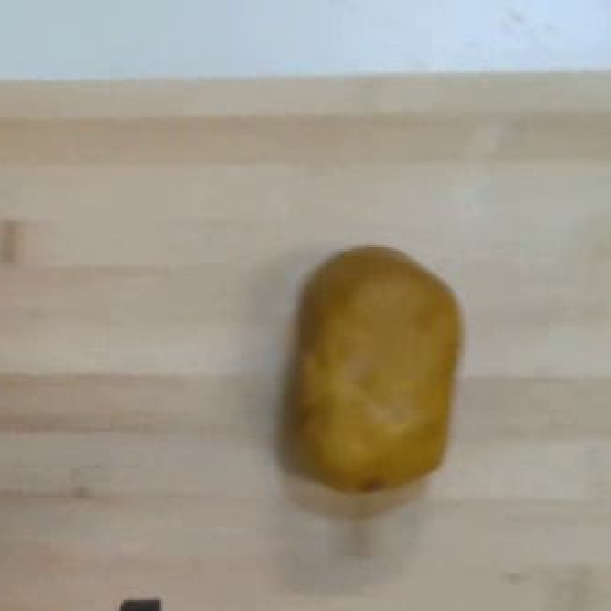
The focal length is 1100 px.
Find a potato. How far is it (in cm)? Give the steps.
Location: (377, 352)
Edge pixels: (367, 491), (387, 250)
Apparent size = √((387 − 367)² + (491 − 250)²) = 242 px
Real size ≈ 8.8 cm
Distance from the camera = focal length × real size ÷ apparent size = 1100 × 8.8 ÷ 242 = 40.0 cm
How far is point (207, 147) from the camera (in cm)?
47.0
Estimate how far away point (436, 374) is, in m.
0.371
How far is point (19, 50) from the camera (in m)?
0.502
